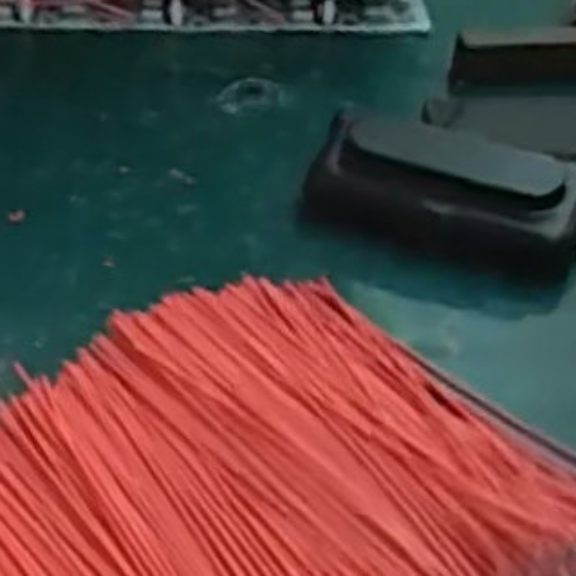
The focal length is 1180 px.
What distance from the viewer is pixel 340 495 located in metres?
0.330

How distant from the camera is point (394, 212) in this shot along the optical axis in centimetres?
45.2

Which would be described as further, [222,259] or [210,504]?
[222,259]

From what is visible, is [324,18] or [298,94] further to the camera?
[324,18]

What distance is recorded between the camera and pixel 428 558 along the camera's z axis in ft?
1.024

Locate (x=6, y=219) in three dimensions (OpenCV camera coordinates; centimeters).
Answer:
(-10.8, -2.6, 44.8)

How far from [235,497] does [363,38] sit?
329 millimetres

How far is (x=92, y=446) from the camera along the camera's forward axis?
344mm

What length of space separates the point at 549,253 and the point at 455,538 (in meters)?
0.158

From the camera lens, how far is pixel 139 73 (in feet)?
1.868

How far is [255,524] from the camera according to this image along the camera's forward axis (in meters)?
0.321

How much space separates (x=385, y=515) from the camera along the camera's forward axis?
32.5cm

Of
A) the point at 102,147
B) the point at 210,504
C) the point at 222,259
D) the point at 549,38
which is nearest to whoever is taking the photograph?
the point at 210,504

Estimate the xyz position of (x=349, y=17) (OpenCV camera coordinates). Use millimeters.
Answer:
(30, -134, 602)

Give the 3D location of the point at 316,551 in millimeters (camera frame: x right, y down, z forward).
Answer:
(8, 71, 315)

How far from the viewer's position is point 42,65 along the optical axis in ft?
1.886

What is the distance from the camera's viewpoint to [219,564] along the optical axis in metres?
0.312

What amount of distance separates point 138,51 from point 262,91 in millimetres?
77

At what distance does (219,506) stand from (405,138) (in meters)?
0.181

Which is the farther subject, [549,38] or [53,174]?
[549,38]

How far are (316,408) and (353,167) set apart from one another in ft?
0.428

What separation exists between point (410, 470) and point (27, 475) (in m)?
0.111

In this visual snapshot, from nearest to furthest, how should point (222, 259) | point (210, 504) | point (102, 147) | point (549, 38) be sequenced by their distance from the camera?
point (210, 504)
point (222, 259)
point (102, 147)
point (549, 38)
